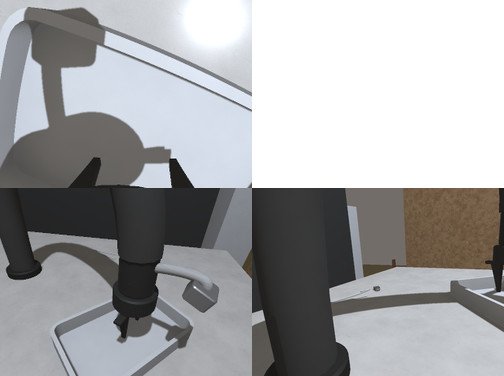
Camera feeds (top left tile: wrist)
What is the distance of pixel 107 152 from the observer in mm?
162

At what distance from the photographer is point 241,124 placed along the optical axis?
145 mm

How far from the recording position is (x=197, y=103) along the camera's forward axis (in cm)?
14.3

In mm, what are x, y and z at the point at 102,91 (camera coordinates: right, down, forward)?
(-16, -2, 147)

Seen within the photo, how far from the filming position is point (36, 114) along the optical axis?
0.157m

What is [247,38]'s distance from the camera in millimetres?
128

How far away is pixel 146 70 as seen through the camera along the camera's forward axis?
0.139 meters

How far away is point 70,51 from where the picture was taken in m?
0.140

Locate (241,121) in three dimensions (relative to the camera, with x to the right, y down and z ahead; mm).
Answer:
(87, 21, 144)

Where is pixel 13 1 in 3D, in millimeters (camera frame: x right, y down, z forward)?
(-85, -69, 135)

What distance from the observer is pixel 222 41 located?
0.430 feet

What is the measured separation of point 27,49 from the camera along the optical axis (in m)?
0.140
